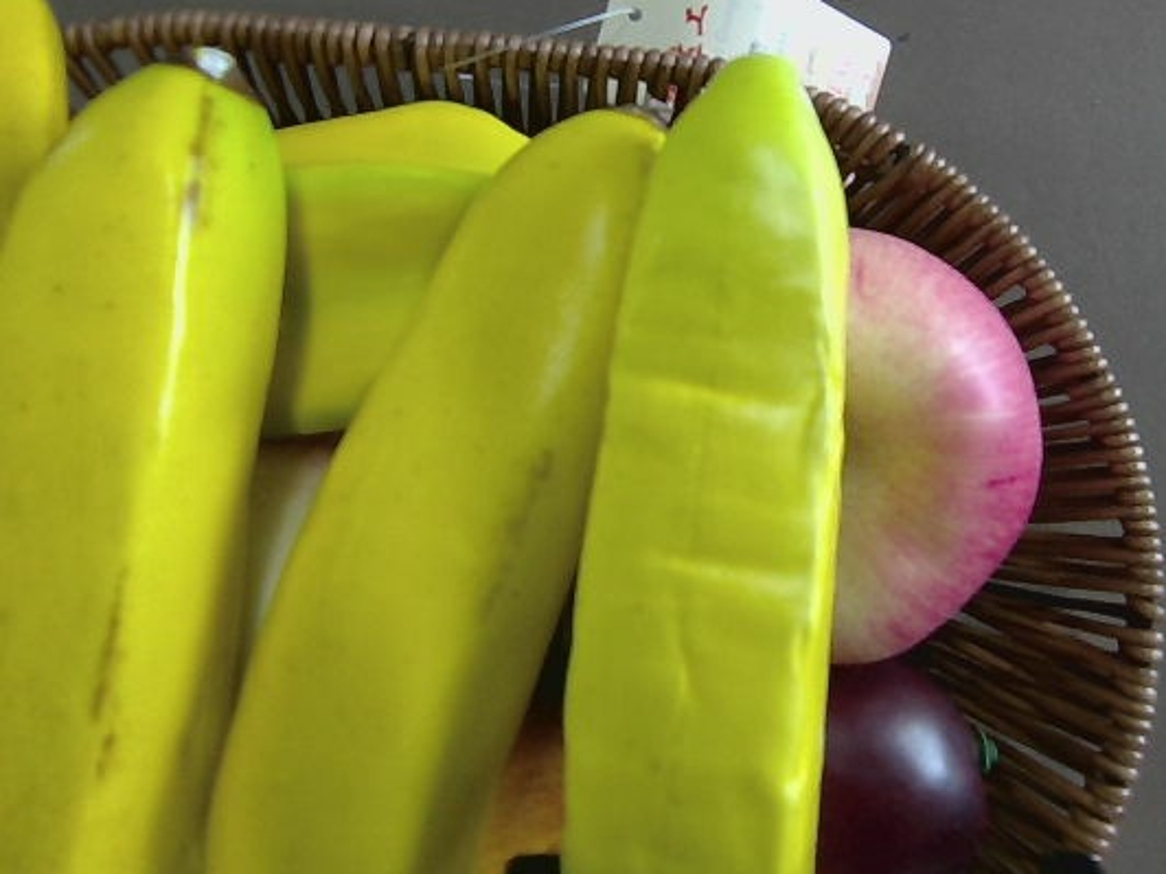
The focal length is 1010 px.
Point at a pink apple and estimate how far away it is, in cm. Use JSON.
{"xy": [943, 467], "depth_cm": 16.9}
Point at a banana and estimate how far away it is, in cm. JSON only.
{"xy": [147, 228], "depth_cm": 14.6}
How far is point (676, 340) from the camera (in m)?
0.134
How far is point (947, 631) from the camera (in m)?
0.237
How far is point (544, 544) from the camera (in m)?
0.148
